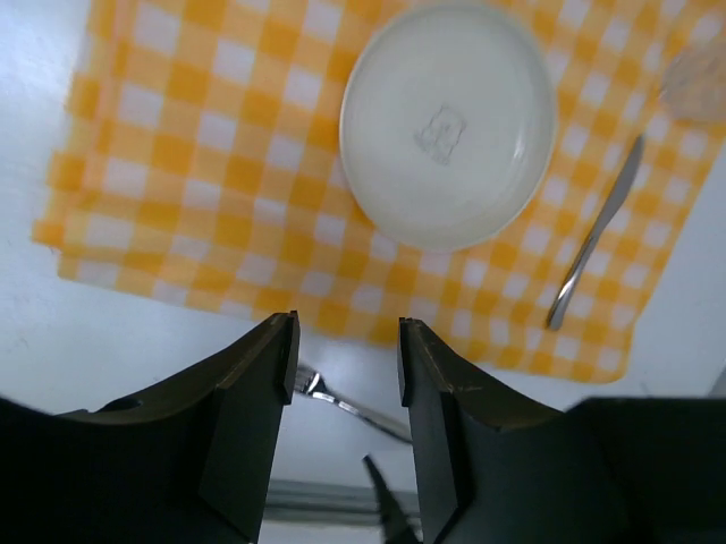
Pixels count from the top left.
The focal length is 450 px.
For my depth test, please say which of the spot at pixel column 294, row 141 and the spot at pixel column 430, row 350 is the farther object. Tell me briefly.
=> The spot at pixel column 294, row 141 is further away.
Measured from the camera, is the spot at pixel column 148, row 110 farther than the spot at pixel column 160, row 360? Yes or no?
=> No
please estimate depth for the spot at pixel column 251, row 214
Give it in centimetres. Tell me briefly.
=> The spot at pixel column 251, row 214 sits about 34.8 cm away.
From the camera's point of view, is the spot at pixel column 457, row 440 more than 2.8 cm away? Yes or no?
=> Yes
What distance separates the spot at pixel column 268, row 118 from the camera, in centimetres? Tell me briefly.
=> It's 33.6 cm away.
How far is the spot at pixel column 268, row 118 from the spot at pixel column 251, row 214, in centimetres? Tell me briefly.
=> 7.4 cm
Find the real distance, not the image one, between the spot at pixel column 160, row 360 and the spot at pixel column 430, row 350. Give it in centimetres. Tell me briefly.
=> Best guess: 32.4 cm.
